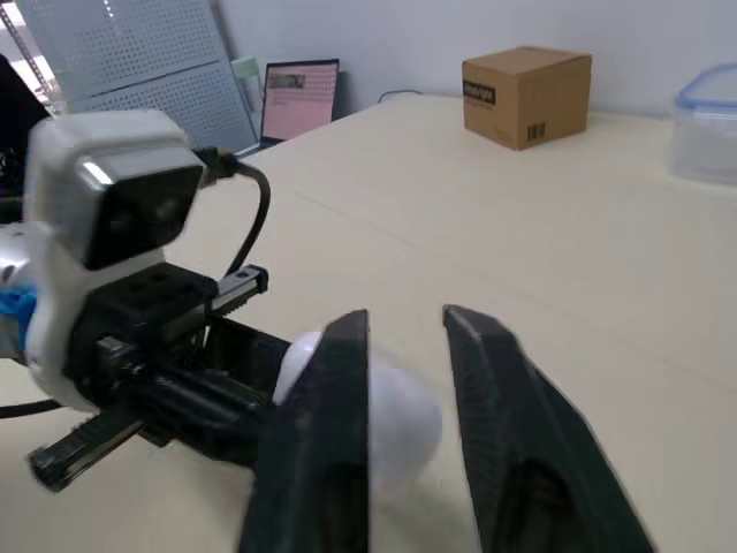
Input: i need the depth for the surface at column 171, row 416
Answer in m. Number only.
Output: 0.139
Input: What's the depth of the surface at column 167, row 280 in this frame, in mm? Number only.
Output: 178
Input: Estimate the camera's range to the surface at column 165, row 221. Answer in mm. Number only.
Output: 152
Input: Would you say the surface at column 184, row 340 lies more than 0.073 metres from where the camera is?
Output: Yes.
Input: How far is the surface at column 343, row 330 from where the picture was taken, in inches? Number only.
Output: 3.4
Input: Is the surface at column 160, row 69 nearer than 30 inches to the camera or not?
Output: No.
